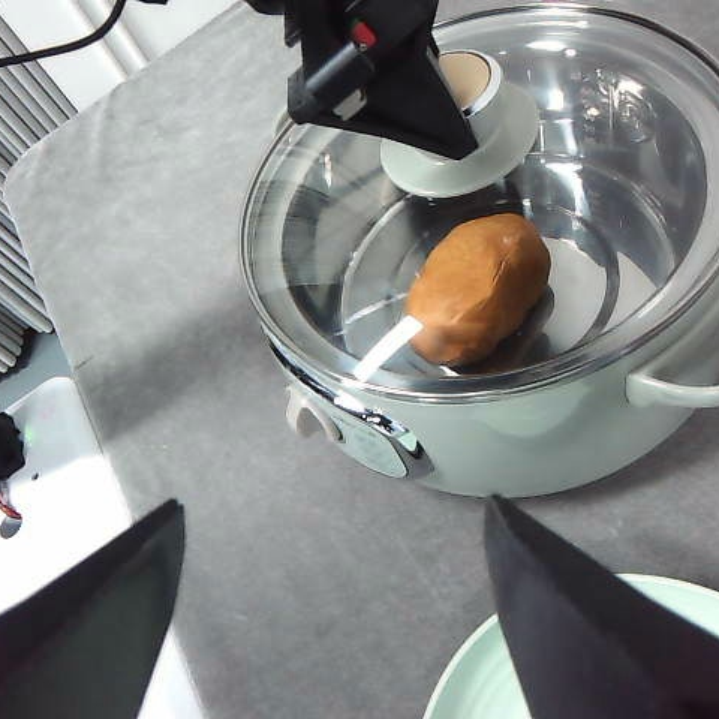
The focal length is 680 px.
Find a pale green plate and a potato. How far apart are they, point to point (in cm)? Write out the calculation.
Pale green plate: pixel (477, 685), depth: about 32.6 cm
Potato: pixel (477, 285), depth: about 33.8 cm
Offset across the image: about 19.3 cm
Depth offset = 33.8 - 32.6 = 1.2 cm
Distance = sqrt(offset across the image^2 + depth offset^2) = sqrt(19.3^2 + 1.2^2) = 19.3 cm
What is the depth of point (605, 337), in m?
0.266
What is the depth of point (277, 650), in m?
0.384
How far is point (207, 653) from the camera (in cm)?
39.7
